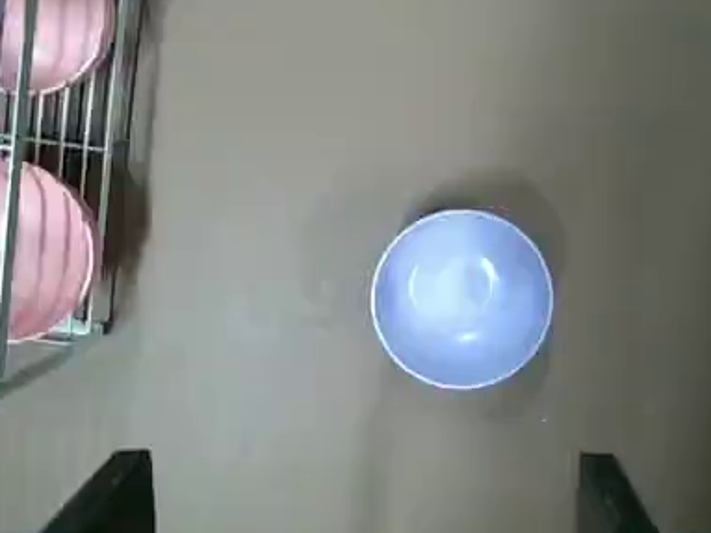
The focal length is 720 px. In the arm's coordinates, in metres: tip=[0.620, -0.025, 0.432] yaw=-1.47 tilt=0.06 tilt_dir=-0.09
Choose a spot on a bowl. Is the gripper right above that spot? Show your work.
Bowl: at (461, 285)
Where the gripper would land: (400, 261)
Offset right in the picture ~ 0.050 m
Offset up in the picture ~ -0.020 m
Picture right, in the arm's axes = (cos(yaw), sin(yaw)) = (cos(-1.47), sin(-1.47)) = (0.101, -0.995)
Picture up, in the arm's axes = (-sin(yaw), cos(yaw)) = (0.995, 0.101)
Move = offset right * picture right + offset up * picture up = 0.050 * (0.101, -0.995) + (-0.020) * (0.995, 0.101) = (-0.015, -0.052) m
Goal = tip + move = (0.620, -0.025) + (-0.015, -0.052) = (0.605, -0.077) m
Length of the move = sqrt((-0.015)**2 + (-0.052)**2) = 0.054 m
Lined up (within 0.02 m)? 0.054 >= 0.02, so no
